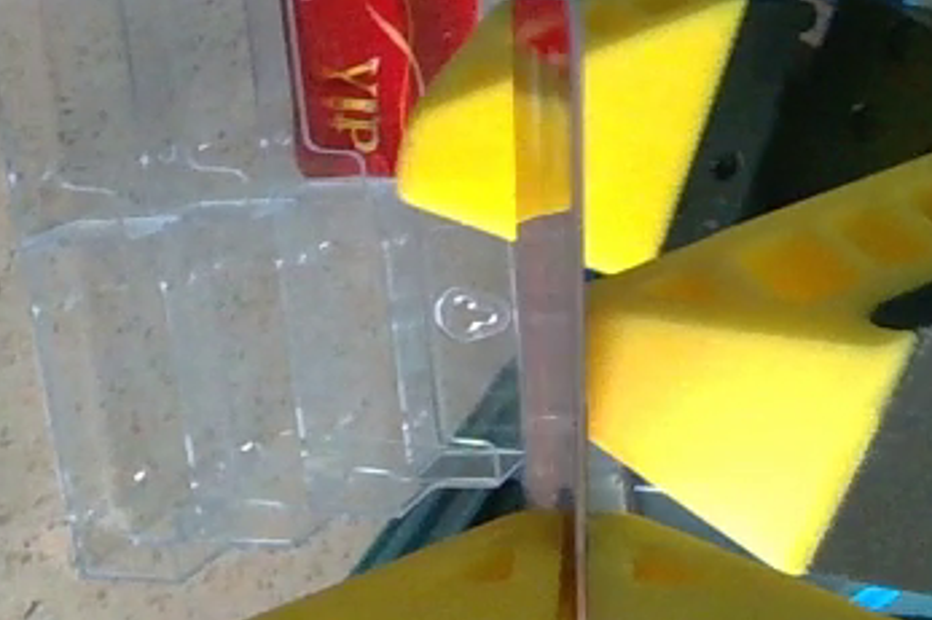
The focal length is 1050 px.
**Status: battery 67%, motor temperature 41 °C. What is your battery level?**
It is 67%.

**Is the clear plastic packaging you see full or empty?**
Empty.

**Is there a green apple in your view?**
No, there isn't one.

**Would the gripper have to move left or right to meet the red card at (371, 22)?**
left

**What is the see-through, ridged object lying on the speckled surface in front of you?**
It is a clear molded plastic package or tray.

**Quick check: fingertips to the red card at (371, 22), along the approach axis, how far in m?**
0.208

